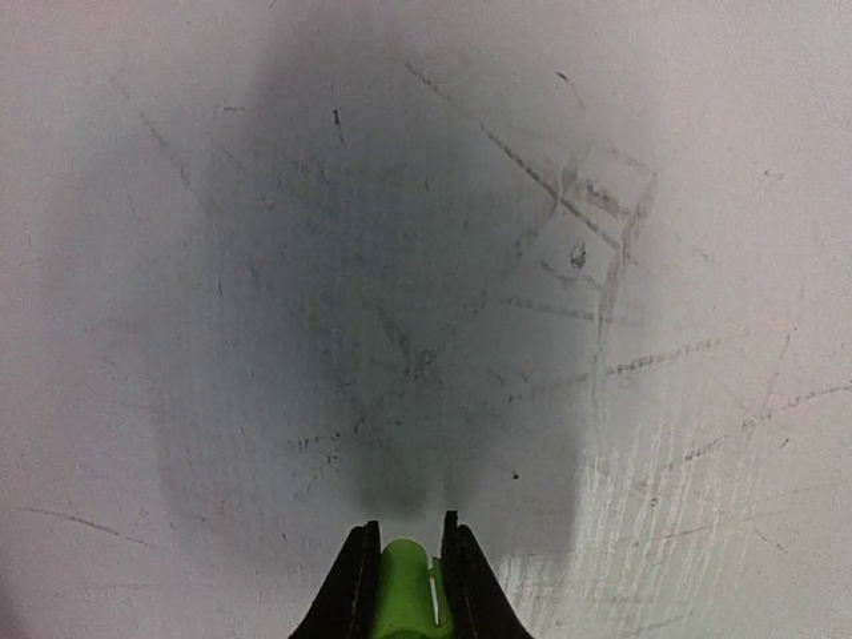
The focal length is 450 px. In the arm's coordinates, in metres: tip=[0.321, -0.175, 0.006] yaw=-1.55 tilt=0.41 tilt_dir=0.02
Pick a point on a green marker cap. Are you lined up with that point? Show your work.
Green marker cap: at (400, 593)
Going straight down, the gripper lands at: (416, 517)
Error right in the image: about -0.003 m
Error up in the image: about 0.002 m
Image right, in the arm's axes = (cos(yaw), sin(yaw)) = (cos(-1.55), sin(-1.55)) = (0.021, -1.000)
Image up, in the arm's axes = (-sin(yaw), cos(yaw)) = (1.000, 0.021)
Move = error right * image right + error up * image up = -0.003 * (0.021, -1.000) + 0.002 * (1.000, 0.021) = (0.002, 0.003) m
New position = tip + move = (0.321, -0.175) + (0.002, 0.003) = (0.323, -0.172) m
Distance to move = sqrt(0.002^2 + 0.003^2) = 0.004 m
Lined up (within 0.02 m)? 0.004 < 0.02, so yes
